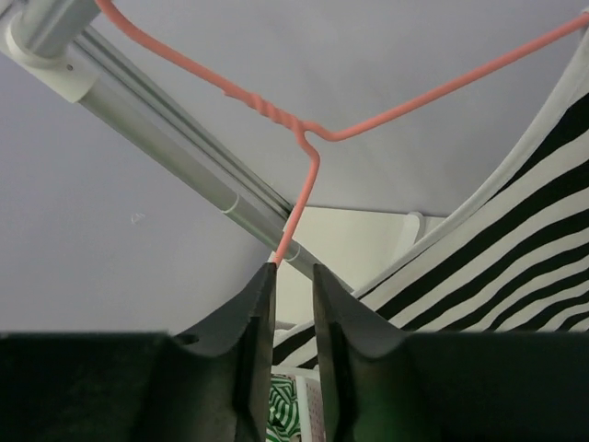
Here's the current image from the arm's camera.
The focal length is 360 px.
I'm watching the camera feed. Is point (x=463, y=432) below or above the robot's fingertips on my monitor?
below

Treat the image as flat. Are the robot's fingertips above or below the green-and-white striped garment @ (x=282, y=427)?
above

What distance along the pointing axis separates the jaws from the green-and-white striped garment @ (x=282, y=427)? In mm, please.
10 mm

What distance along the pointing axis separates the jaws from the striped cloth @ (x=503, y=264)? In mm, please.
38 mm

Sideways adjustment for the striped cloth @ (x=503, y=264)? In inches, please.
right by 4.9 in

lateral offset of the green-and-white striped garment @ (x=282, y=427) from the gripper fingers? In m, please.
left by 0.017 m

